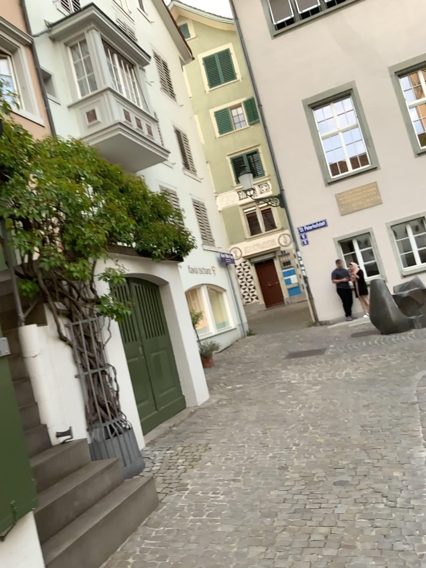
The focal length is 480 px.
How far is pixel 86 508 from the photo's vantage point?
3.17 meters

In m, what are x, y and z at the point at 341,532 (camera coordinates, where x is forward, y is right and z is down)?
(2.82, 0.76, 1.48)

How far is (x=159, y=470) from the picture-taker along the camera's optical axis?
170 inches

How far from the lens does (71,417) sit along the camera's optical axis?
13.8 ft

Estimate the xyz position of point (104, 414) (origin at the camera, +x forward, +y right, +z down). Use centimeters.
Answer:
(443, -102, 123)

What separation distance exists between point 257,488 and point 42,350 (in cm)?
208

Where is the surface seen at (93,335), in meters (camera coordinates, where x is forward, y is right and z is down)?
(4.58, -1.16, 0.51)

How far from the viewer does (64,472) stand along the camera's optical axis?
3354 millimetres

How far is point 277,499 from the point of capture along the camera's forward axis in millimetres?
3395

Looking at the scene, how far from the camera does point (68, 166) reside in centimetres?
444

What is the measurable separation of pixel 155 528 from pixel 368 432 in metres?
2.21

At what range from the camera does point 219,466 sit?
4.21 meters

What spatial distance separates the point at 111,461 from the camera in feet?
12.2

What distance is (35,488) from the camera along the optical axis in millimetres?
3006

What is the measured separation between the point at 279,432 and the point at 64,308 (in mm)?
2470
